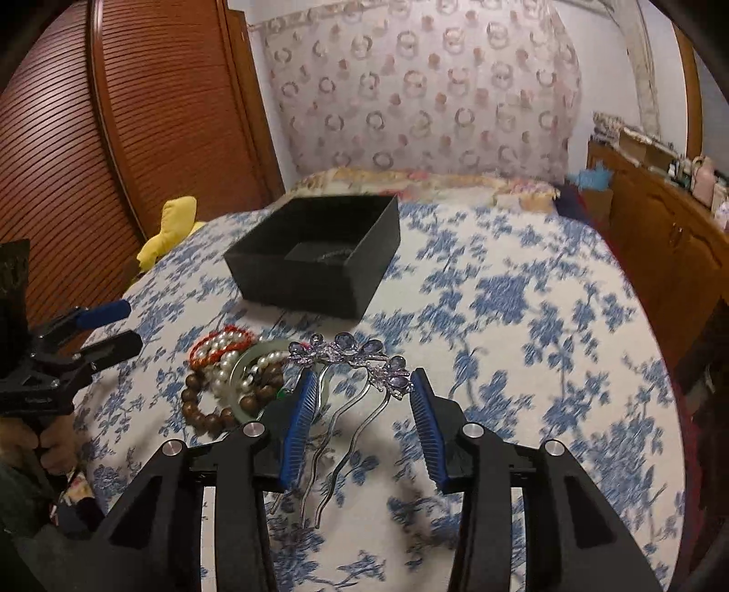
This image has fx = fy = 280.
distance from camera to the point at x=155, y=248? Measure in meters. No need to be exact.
0.56
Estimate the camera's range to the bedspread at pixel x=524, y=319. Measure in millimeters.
195
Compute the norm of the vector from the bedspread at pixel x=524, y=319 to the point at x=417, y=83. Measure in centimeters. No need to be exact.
203
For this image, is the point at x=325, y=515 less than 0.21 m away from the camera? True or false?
True.
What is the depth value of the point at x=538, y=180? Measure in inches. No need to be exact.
64
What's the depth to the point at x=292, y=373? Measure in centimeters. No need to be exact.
19
